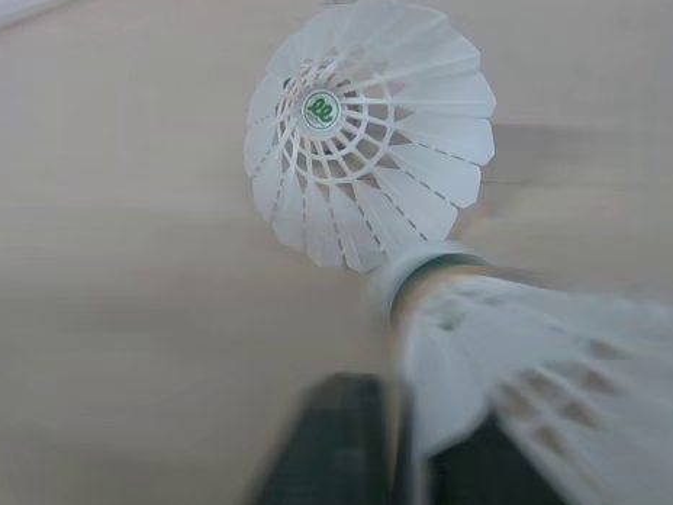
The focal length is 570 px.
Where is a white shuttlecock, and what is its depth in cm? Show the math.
Location: (369, 140)
Endpoints: (249, 172), (491, 91)
Apparent size = sqrt((491 - 249)^2 + (172 - 91)^2) = 255 px
Physical size: about 7.2 cm
Distance = focal length * physical size / apparent size = 570 * 7.2 / 255 = 16.1 cm
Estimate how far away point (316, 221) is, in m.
0.158
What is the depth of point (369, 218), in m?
0.158
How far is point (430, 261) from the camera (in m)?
0.143
